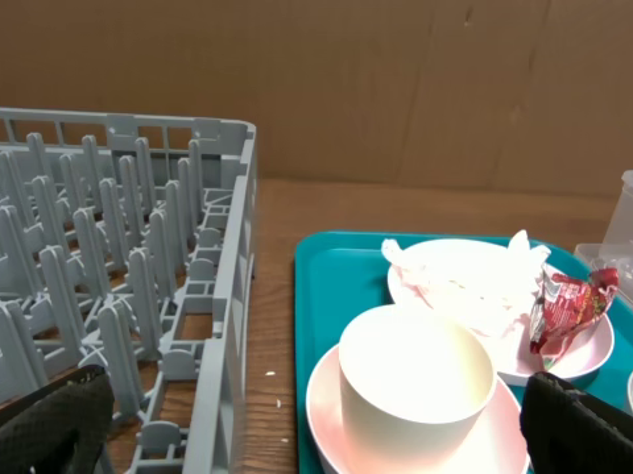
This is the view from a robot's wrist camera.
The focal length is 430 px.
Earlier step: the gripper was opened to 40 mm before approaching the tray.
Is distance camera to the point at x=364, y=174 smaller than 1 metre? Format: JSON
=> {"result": true}
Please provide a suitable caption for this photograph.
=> A grey dish rack stands beside a teal tray of used tableware.
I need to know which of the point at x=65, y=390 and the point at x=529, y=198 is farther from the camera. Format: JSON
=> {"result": "point at x=529, y=198"}
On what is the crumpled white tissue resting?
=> On the plate at the back
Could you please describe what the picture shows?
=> A grey plastic rack with upright pegs stands on a brown wooden surface beside a teal tray that holds pale dishes, a crumpled tissue and a red wrapper, with dark gripper tips visible at the lower edges.
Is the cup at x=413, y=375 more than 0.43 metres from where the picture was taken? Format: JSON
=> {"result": false}
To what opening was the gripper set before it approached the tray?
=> The gripper was opened to 40 mm.
